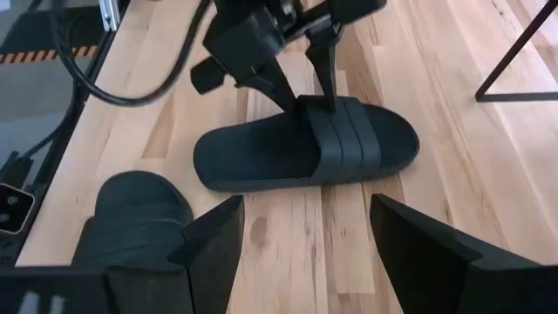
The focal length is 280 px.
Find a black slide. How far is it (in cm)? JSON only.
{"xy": [323, 153], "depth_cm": 26.1}
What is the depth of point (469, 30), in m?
0.419
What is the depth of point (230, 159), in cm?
29.8
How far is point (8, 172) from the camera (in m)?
0.296
